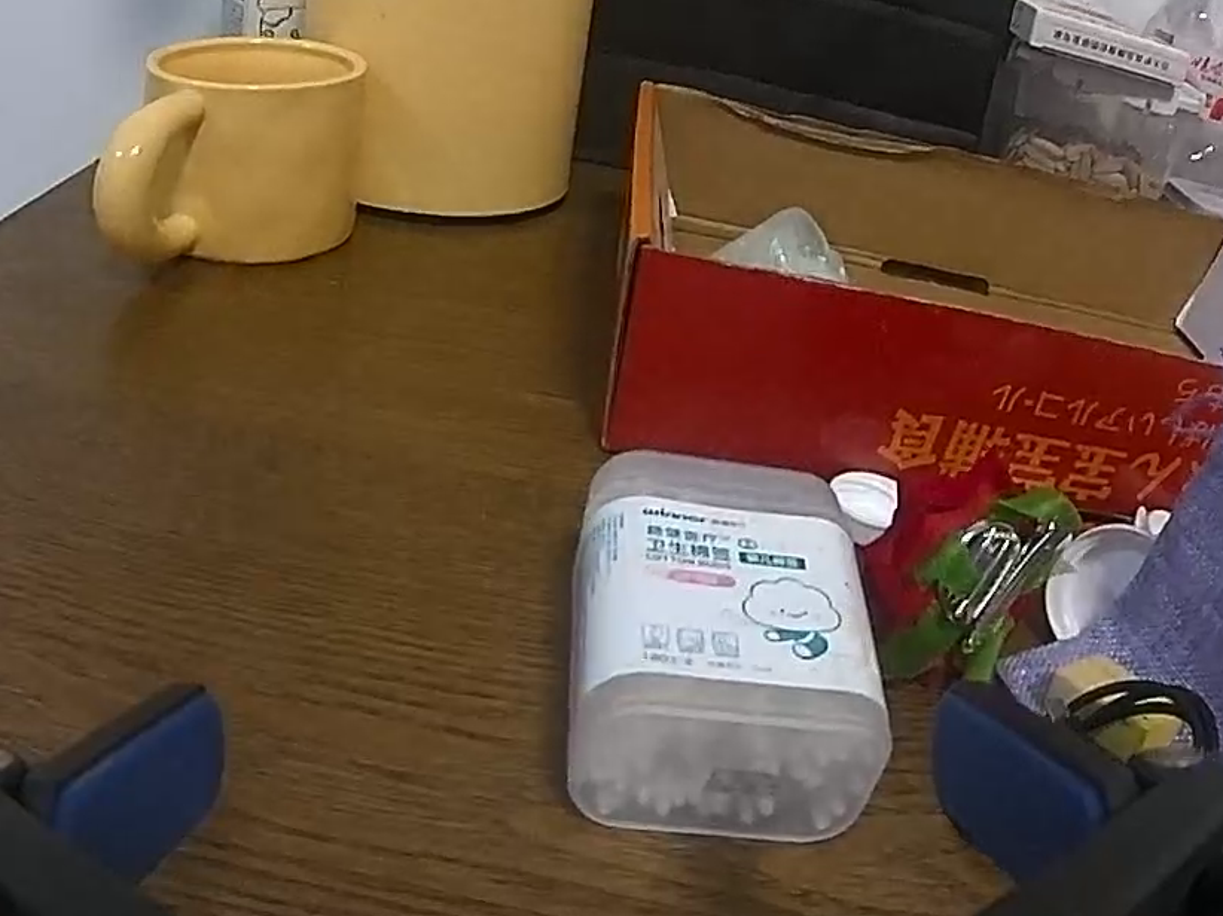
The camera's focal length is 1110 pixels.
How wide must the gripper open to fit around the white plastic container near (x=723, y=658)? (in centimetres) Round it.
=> Best guess: 6 cm.
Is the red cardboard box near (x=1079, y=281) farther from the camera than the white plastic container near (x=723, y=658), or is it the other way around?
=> I think the red cardboard box.
